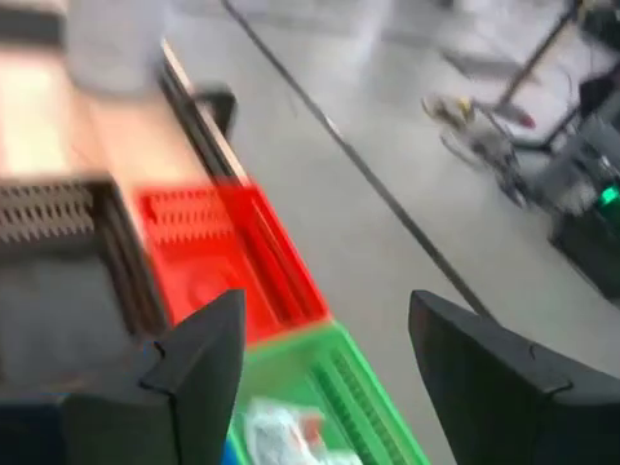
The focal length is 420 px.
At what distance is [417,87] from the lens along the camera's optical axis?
3.304 meters

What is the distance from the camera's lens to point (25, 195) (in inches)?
11.90

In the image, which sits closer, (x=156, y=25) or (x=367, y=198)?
(x=156, y=25)

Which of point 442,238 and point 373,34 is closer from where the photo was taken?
point 442,238

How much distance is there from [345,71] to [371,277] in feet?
6.151

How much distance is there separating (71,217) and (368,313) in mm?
1328

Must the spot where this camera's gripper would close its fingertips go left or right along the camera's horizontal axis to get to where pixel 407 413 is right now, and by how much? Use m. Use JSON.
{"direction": "right", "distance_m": 0.300}

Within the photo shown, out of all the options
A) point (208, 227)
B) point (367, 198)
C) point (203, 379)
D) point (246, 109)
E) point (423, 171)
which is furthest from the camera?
point (423, 171)

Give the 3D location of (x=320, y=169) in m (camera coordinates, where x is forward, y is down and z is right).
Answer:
(2.074, -0.308, 0.051)

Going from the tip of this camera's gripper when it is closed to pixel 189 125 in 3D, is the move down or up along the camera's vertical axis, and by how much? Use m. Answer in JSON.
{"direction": "up", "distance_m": 0.145}

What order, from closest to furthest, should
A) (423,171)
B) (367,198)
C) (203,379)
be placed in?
(203,379)
(367,198)
(423,171)

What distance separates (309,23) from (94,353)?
365.5 centimetres

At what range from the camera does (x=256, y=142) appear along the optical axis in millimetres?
2038

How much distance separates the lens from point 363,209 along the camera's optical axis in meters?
1.984

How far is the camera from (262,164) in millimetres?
1941

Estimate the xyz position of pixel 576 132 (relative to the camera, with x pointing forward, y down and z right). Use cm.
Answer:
(253.8, -58.8, 156.2)

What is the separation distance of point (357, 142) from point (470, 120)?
1.210 metres

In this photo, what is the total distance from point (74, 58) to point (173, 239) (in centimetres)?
26.1

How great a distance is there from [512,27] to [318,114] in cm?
390.2

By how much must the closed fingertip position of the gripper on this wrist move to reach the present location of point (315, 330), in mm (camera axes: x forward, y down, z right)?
(197, 52, -1)

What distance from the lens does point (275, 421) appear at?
29.4 centimetres

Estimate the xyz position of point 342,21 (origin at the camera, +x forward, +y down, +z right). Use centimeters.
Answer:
(378.1, -189.5, 29.2)

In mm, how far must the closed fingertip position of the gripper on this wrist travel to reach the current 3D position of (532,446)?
56

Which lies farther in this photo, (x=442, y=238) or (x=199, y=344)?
(x=442, y=238)

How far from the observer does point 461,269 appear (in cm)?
194.1

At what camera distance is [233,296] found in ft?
0.328

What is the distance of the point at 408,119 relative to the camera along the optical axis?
2.840 m
